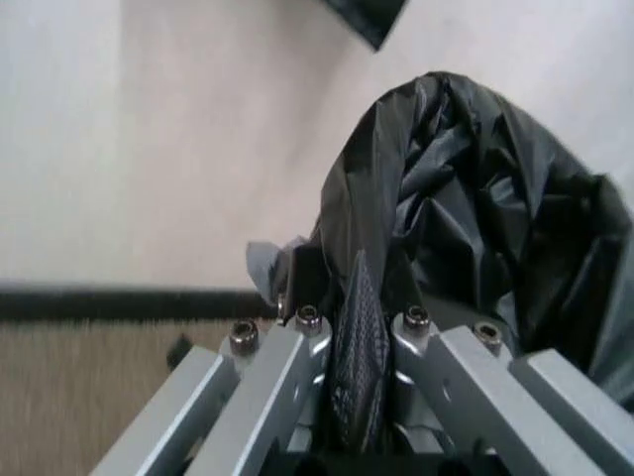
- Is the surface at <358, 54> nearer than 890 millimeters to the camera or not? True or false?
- True
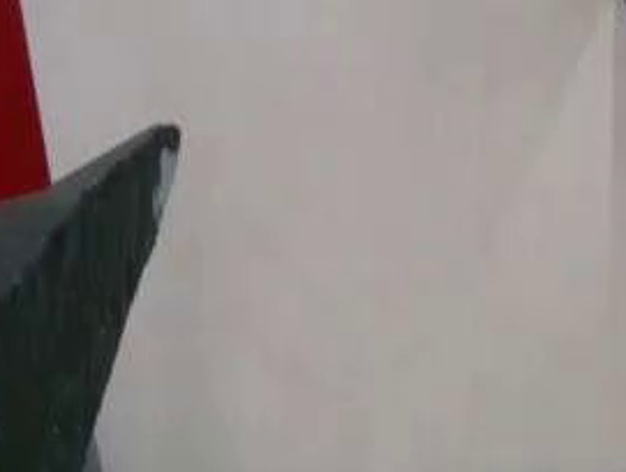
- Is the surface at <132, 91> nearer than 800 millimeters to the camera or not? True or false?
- True
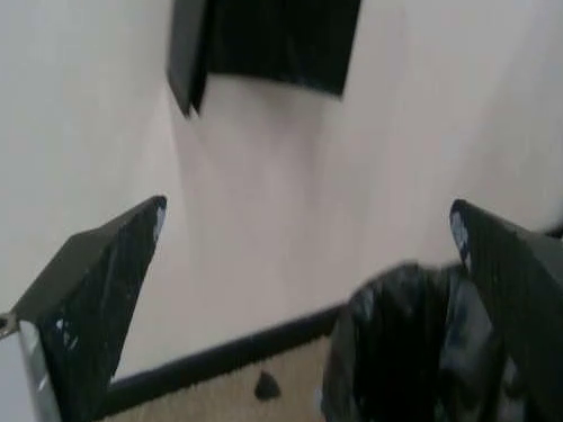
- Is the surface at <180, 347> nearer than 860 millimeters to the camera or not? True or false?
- True
